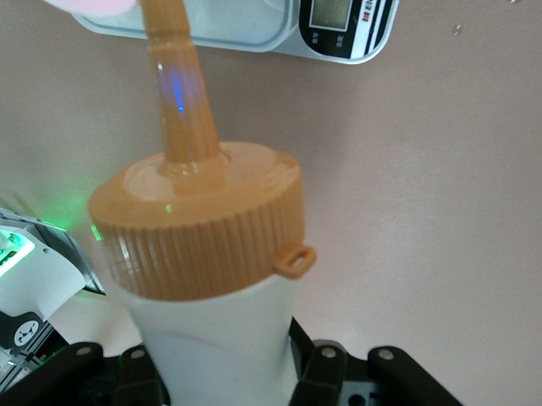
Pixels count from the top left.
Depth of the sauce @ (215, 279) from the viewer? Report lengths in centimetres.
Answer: 13.3
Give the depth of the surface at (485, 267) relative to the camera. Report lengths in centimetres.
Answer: 30.1
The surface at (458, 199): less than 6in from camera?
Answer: No.
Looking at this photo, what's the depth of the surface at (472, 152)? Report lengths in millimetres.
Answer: 232
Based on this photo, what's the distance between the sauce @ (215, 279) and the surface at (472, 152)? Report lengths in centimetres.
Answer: 20.4
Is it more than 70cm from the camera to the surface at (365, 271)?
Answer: No.
